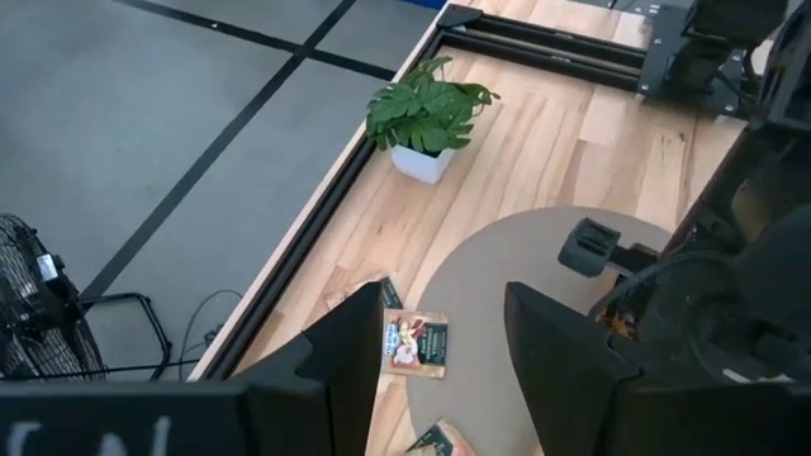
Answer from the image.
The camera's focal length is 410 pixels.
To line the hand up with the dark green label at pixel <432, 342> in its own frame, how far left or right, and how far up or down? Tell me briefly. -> You'd move 1.4 cm to the right and 19.9 cm down.
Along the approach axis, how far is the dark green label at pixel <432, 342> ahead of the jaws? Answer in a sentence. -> Along the tool axis, the dark green label at pixel <432, 342> sits beyond the tool tip by 26.5 cm.
